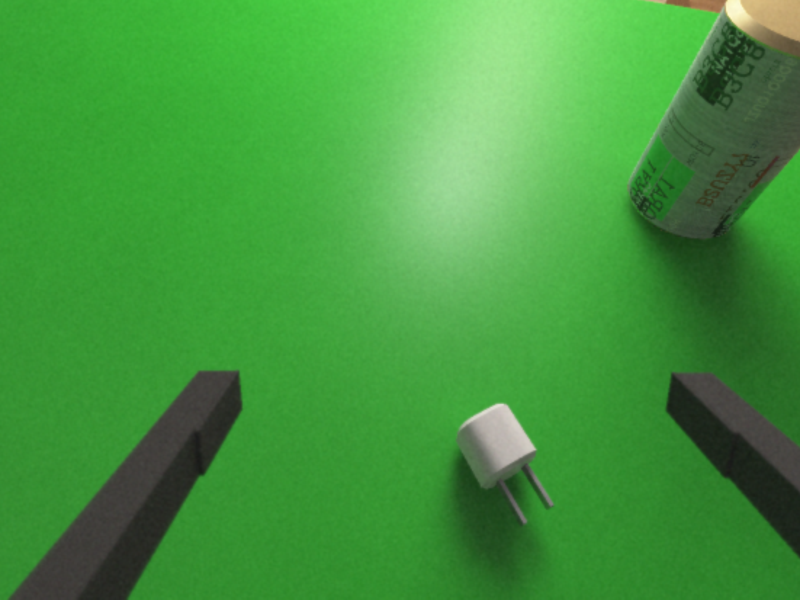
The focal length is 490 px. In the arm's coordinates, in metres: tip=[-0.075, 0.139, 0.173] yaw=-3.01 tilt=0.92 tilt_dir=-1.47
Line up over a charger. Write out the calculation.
Charger: at (500, 453)
Spot straight below the gripper: (418, 505)
Offset right in the image: about 0.030 m
Offset up in the image: about 0.014 m
Image right, in the arm's axes = (cos(yaw), sin(yaw)) = (cos(-3.01), sin(-3.01)) = (-0.991, -0.131)
Image up, in the arm's axes = (-sin(yaw), cos(yaw)) = (0.131, -0.991)
Move = offset right * image right + offset up * image up = 0.030 * (-0.991, -0.131) + 0.014 * (0.131, -0.991) = (-0.028, -0.018) m
Goal = tip + move = (-0.075, 0.139) + (-0.028, -0.018) = (-0.103, 0.121) m
Distance to move = sqrt((-0.028)^2 + (-0.018)^2) = 0.033 m
Lined up before the move (within 0.02 m)? 0.033 >= 0.02, so no
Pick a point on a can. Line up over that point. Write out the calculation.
Can: at (749, 105)
Spot straight below the gripper: (418, 505)
Offset right in the image: about 0.147 m
Offset up in the image: about 0.150 m
Image right, in the arm's axes = (cos(yaw), sin(yaw)) = (cos(-3.01), sin(-3.01)) = (-0.991, -0.131)
Image up, in the arm's axes = (-sin(yaw), cos(yaw)) = (0.131, -0.991)
Move = offset right * image right + offset up * image up = 0.147 * (-0.991, -0.131) + 0.150 * (0.131, -0.991) = (-0.126, -0.168) m
Goal = tip + move = (-0.075, 0.139) + (-0.126, -0.168) = (-0.201, -0.029) m
Distance to move = sqrt((-0.126)^2 + (-0.168)^2) = 0.210 m
Lined up before the move (within 0.02 m)? 0.210 >= 0.02, so no
